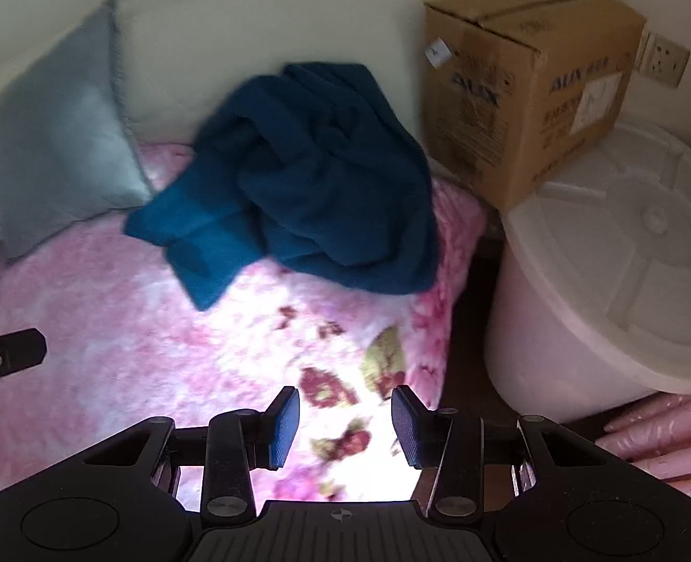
### How much farther than the spot at 469,62 is the white-lidded bin located at 644,253 from the camera? Use centimetres. Reply in plain English.
My estimate is 6.5 cm.

### I'd like the distance from the camera to the spot at 520,278. Use centimetres. Reply in plain English.
Roughly 45.9 cm from the viewpoint.

### By how much does the camera's distance to the spot at 180,208 exceed its distance to the spot at 456,108? Use centimetres. Reply in plain English.
Just about 12.0 cm.

### Is the spot at 231,394 further back in the scene than the spot at 535,118? Reply YES or NO.
YES.

### Distance of the spot at 546,100 from the lens? Use centimetres. Reply in plain English.
The depth is 30.9 cm.

### What's the distance between the spot at 535,118 and the white-lidded bin located at 644,253? Use centimetres. Reply in plain English.
Somewhere around 24.1 cm.

### What's the as-the-crow-flies distance from the spot at 456,108 to the spot at 469,62? Use centimetres. Reply in plain English.
Roughly 7.0 cm.

### Roughly how far is the spot at 546,100 from the spot at 520,278 in the actual scene? Use centimetres. Reply in plain English.
Roughly 22.9 cm.

